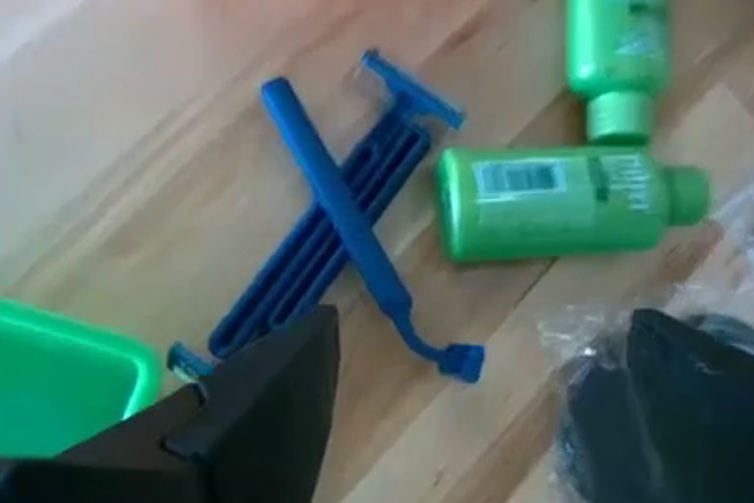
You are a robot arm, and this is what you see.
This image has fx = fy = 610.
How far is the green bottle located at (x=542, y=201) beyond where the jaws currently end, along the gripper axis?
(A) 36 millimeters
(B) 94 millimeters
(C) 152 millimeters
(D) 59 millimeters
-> B
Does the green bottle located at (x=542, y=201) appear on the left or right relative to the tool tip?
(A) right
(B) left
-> A
